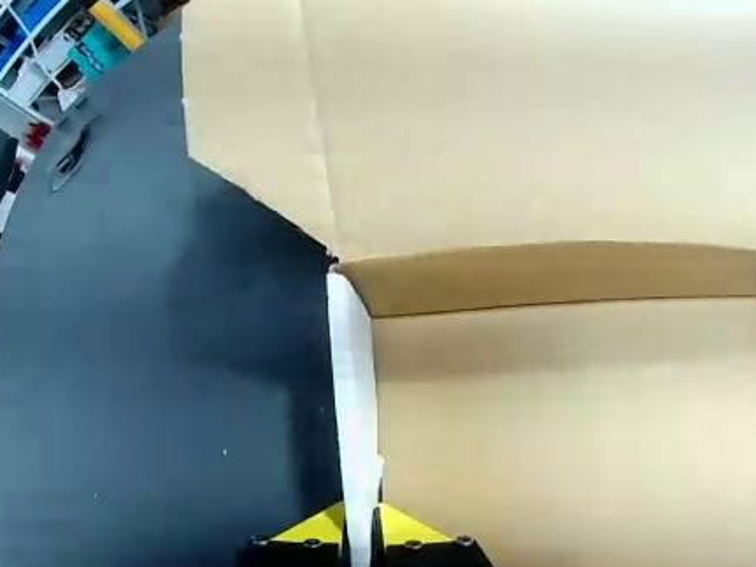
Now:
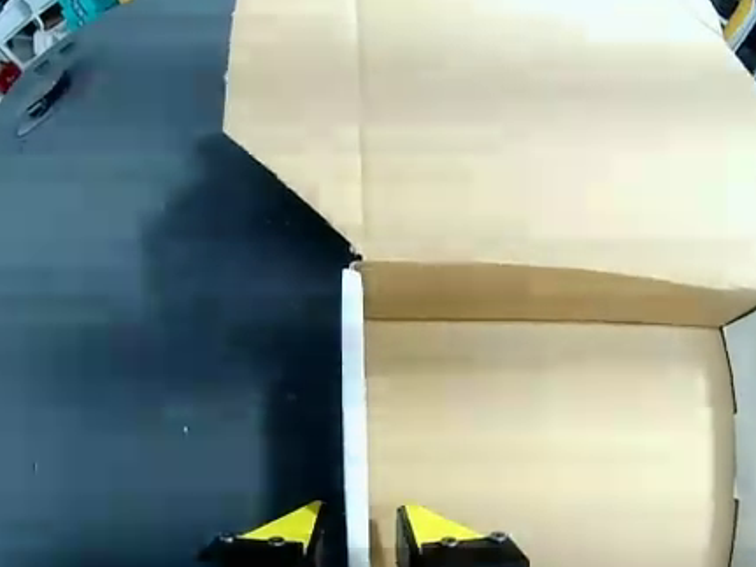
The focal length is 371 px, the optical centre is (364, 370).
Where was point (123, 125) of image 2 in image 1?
[141, 167]
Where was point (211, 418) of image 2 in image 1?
[241, 431]
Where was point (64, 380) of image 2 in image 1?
[113, 408]
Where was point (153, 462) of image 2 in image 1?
[194, 476]
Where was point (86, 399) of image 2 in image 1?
[133, 423]
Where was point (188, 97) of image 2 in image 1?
hidden
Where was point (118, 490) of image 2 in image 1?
[165, 505]
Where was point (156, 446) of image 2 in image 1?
[196, 461]
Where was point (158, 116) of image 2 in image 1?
[171, 154]
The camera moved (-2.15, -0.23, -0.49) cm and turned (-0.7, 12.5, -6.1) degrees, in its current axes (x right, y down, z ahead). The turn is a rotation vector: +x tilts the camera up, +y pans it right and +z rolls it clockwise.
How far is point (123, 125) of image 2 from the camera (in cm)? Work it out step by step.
In image 1: (141, 167)
Lens distortion: too large to triangulate
Estimated depth ≈ 15.7 cm
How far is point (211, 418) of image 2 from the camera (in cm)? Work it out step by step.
In image 1: (241, 431)
Lens distortion: too large to triangulate
Estimated depth ≈ 12.7 cm
